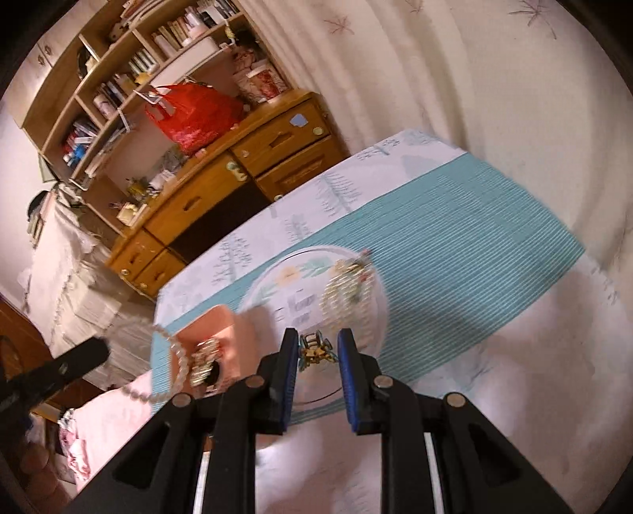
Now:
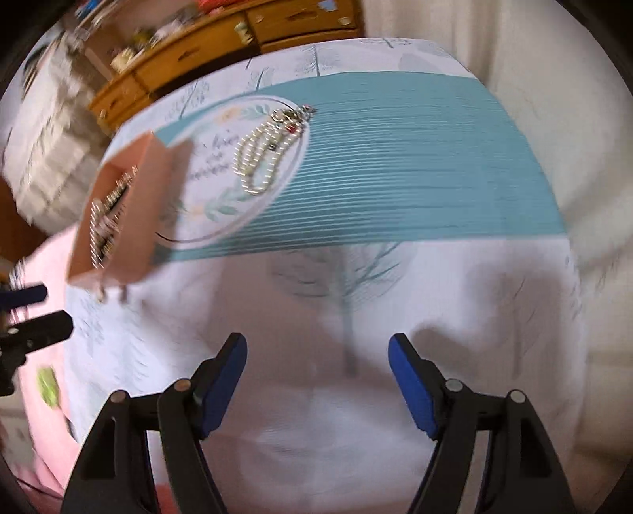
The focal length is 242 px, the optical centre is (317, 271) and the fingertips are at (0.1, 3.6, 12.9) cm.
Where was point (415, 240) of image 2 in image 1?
[496, 330]
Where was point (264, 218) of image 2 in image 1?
[382, 362]
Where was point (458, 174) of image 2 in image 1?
[503, 261]
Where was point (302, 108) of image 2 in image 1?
[360, 254]
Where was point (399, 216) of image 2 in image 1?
[480, 318]
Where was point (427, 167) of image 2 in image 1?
[481, 268]
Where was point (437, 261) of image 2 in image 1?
[516, 337]
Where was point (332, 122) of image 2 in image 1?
[393, 259]
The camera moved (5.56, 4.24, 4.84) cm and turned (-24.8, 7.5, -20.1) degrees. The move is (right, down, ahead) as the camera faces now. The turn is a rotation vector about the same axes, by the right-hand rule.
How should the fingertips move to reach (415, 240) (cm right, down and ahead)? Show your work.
Match in image 1: (496, 330)
Lens distortion: too large to triangulate
Estimated depth ≈ 15.5 cm
Right of the camera ≈ 6.7 cm
Down from the camera ≈ -2.1 cm
Offset = (right, down, depth) - fingertips = (6.7, -2.1, 15.5) - (0.1, 3.6, 12.9) = (6.6, -5.7, 2.6) cm
Would closing now pinch that exact spot? no
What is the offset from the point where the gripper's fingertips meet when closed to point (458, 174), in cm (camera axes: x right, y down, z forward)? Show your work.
Match in image 1: (503, 261)
Lens distortion: too large to triangulate
Estimated depth ≈ 16.0 cm
Right of the camera ≈ 11.4 cm
Down from the camera ≈ -7.8 cm
Offset = (right, down, depth) - fingertips = (11.4, -7.8, 16.0) - (0.1, 3.6, 12.9) = (11.3, -11.4, 3.1) cm
Would closing now pinch that exact spot? no
